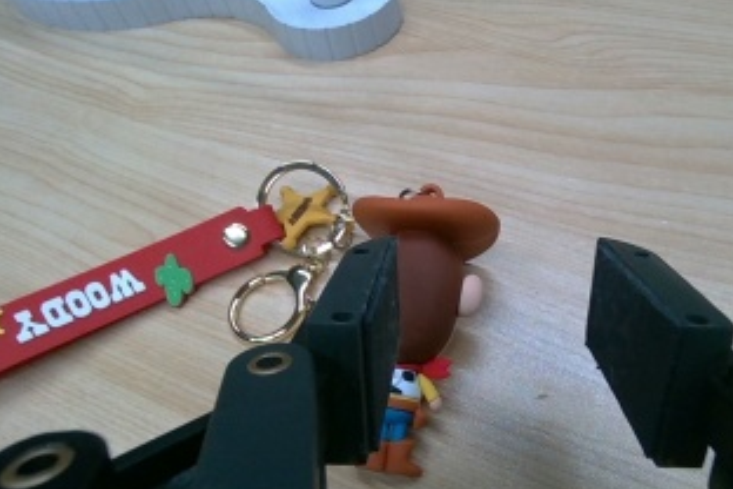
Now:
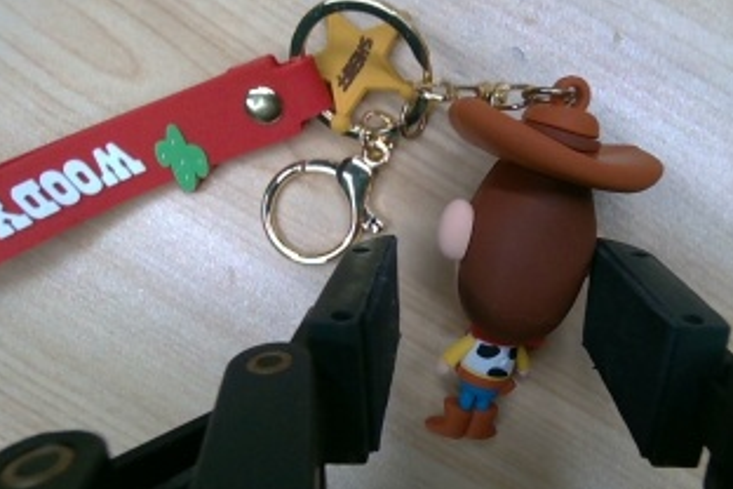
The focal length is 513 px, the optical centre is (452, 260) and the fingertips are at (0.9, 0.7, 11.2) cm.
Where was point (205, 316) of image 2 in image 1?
[170, 399]
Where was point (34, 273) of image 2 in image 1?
[31, 388]
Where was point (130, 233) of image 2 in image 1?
[120, 345]
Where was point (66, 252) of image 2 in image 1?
[64, 367]
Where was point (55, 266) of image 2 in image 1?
[51, 379]
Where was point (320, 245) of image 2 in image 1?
[271, 330]
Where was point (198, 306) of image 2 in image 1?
[165, 392]
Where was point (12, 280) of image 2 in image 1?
[10, 396]
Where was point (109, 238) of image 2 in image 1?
[102, 351]
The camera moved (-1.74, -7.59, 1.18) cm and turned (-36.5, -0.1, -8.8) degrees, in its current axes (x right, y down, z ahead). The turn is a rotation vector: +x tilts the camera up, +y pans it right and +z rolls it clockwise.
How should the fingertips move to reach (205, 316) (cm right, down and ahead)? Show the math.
Same point in image 1: (170, 399)
Lens distortion: small
Without the rotation = (170, 399) rotated by (36.5, 0.1, 8.8) degrees = (161, 11)
Disparity in y = 11 - 316 = -305 px
Pixels from centre = 11 - 260 = -249 px
Depth = (focal length * move down - pixels from centre * move ahead) / disparity = (513 * (-7.59) - (-249) * 1.18) / (-305) = (-3893.67 - (-293.82)) / (-305) = -3599.85 / (-305) = 11.8 cm
Right of the camera = (x - centre x) * depth / focal length = (205 - 452) * 11.8 / 513 = -5.7 cm
Down from the camera = (y - centre y) * depth / focal length = (316 - 260) * 11.8 / 513 = 1.3 cm
From the fingertips = (right, down, depth) - fingertips = (-5.7, 1.3, 11.8) - (0.9, 0.7, 11.2) = (-6.6, 0.6, 0.6) cm
Between the fingers? no
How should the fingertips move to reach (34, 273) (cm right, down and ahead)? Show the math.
Same point in image 1: (31, 388)
Lens distortion: small
Without the rotation = (31, 388) rotated by (36.5, 0.1, 8.8) degrees = (4, -27)
Disparity in y = -27 - 273 = -300 px
Pixels from centre = -27 - 260 = -287 px
Depth = (focal length * move down - pixels from centre * move ahead) / disparity = (513 * (-7.59) - (-287) * 1.18) / (-300) = (-3893.67 - (-338.66)) / (-300) = -3555.01 / (-300) = 11.9 cm
Right of the camera = (x - centre x) * depth / focal length = (34 - 452) * 11.9 / 513 = -9.7 cm
Down from the camera = (y - centre y) * depth / focal length = (273 - 260) * 11.9 / 513 = 0.3 cm
From the fingertips = (right, down, depth) - fingertips = (-9.7, 0.3, 11.9) - (0.9, 0.7, 11.2) = (-10.6, -0.4, 0.7) cm
Between the fingers? no
